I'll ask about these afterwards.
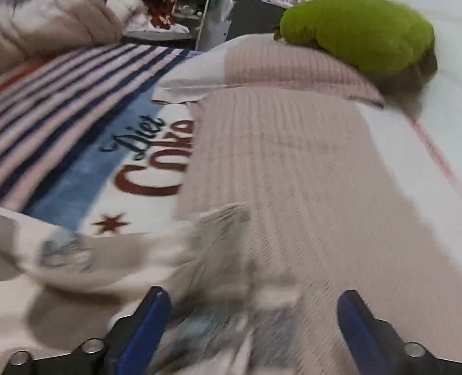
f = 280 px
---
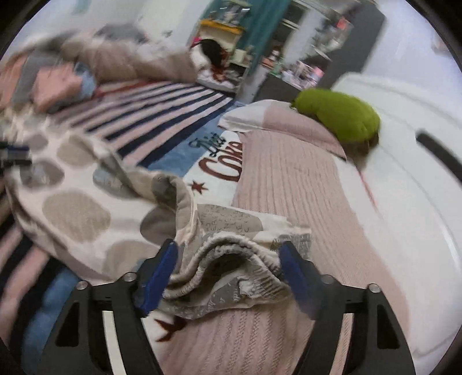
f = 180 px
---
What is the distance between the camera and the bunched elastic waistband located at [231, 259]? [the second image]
About 13.1 cm.
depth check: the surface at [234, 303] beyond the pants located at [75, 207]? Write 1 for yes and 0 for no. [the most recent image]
0
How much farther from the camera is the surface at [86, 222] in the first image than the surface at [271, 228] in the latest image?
7.1 cm.
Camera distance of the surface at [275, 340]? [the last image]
About 10.9 cm.
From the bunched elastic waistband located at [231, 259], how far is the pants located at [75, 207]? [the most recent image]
About 22.9 cm.
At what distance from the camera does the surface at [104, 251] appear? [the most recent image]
About 16.2 cm.
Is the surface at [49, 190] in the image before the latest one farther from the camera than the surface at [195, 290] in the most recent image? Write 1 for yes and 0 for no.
1
